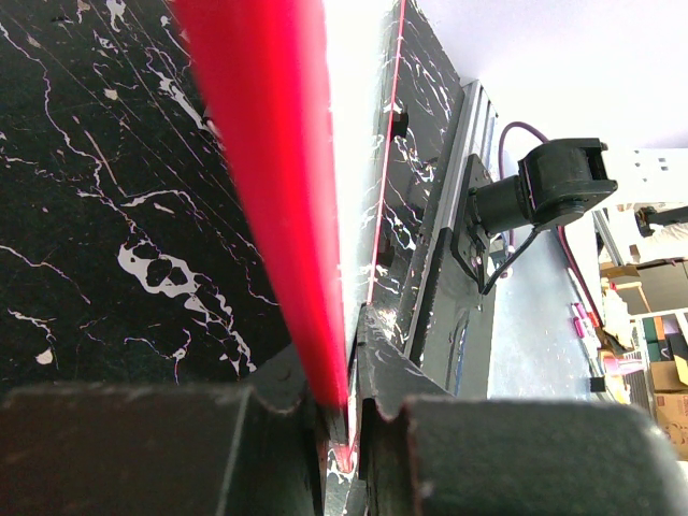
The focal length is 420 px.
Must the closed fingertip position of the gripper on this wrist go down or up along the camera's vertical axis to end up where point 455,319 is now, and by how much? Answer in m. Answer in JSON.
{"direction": "down", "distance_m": 0.041}

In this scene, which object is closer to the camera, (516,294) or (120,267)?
(120,267)

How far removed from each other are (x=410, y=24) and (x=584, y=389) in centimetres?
66.5

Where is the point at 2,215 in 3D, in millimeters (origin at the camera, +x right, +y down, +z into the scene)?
(-141, -19, 170)

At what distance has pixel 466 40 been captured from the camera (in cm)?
67.0

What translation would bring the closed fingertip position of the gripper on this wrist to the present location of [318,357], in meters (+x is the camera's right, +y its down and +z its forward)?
(-0.002, -0.004, -0.081)

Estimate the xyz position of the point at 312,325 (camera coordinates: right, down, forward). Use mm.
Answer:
(-5, 9, 62)

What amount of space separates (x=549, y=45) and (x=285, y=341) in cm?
65.7

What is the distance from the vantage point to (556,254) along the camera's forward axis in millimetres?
824

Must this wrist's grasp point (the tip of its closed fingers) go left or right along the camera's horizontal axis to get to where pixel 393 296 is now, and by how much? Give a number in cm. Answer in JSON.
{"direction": "right", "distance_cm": 4.4}

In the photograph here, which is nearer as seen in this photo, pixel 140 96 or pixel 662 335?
pixel 140 96

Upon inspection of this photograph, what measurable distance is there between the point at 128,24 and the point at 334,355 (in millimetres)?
255

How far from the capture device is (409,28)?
0.550 metres

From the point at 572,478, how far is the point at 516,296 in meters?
0.604

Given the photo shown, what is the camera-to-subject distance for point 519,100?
2.426 feet

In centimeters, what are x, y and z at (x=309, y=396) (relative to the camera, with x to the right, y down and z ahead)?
(-0.7, 2.5, 7.9)

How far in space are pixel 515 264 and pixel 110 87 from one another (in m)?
0.557

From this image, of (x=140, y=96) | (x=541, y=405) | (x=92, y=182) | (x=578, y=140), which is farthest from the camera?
(x=578, y=140)

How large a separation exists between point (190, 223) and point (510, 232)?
1.640 feet

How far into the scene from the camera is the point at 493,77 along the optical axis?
714mm

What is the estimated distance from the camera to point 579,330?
806 mm

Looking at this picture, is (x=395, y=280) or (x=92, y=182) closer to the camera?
(x=92, y=182)

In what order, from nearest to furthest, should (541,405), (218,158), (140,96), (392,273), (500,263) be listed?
(541,405)
(140,96)
(218,158)
(392,273)
(500,263)

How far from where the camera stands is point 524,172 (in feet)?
1.550

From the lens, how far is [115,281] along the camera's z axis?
7.76 inches

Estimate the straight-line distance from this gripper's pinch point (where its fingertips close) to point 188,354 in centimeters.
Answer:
10.6

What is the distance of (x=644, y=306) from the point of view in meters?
3.609
